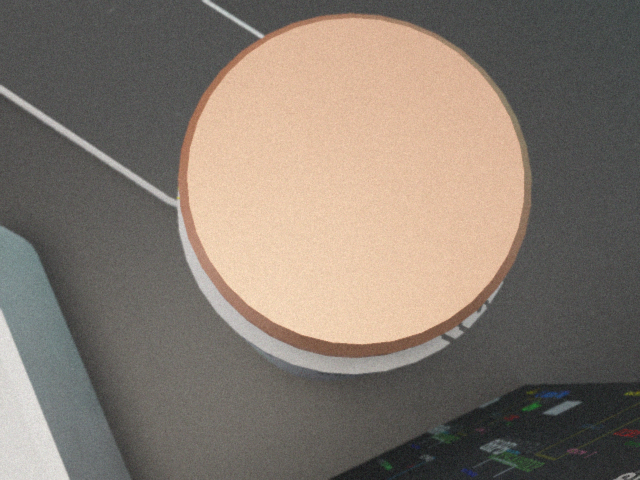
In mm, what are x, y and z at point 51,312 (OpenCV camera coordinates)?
(-97, 26, 276)

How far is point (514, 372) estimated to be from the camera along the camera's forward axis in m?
0.291

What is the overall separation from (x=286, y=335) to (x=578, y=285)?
0.626 ft

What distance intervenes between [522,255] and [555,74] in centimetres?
7.8

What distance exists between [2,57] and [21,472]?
0.159m

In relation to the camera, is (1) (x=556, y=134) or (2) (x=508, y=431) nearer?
(2) (x=508, y=431)

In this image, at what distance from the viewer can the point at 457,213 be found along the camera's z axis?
5.67 inches

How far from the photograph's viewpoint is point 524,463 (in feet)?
0.534

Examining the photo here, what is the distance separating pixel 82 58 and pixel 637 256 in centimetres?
23.3

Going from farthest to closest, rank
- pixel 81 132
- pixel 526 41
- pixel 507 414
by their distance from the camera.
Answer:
pixel 526 41 > pixel 81 132 > pixel 507 414

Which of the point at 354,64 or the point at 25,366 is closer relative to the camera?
the point at 354,64

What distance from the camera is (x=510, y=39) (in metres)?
0.317

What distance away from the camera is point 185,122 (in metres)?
0.297

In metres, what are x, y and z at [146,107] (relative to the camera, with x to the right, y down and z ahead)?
(-0.068, -0.052, 0.298)

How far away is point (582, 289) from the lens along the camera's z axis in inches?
11.72

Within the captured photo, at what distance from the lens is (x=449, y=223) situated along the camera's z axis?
144 millimetres

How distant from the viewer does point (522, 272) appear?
0.978 ft
